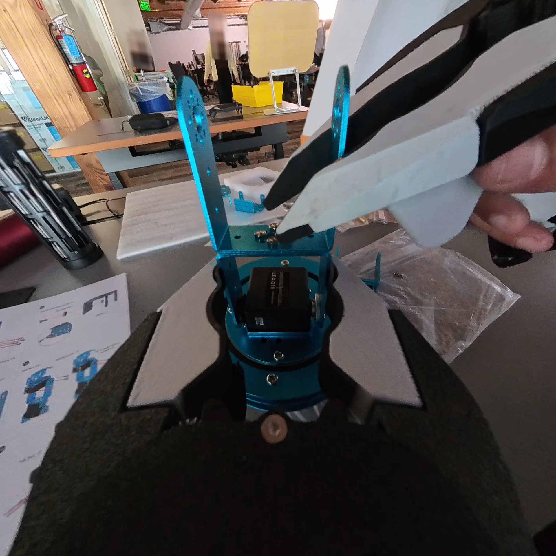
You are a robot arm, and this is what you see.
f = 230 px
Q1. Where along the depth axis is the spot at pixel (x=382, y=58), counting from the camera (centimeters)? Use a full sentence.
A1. The distance between the lens and the spot at pixel (x=382, y=58) is 49.2 cm.

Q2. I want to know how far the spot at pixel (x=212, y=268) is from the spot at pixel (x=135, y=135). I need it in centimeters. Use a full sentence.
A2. Measured in 3D, the distance from the spot at pixel (x=212, y=268) to the spot at pixel (x=135, y=135) is 127.0 cm.

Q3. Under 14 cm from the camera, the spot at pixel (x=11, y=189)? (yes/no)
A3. no

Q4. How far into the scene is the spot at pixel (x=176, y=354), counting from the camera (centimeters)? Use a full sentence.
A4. From where the picture was taken, the spot at pixel (x=176, y=354) is about 7.3 cm away.

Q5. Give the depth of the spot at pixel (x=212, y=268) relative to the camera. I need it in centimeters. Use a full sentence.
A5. The spot at pixel (x=212, y=268) appears at a camera distance of 11.6 cm.

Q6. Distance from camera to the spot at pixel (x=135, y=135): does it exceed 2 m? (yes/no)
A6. no

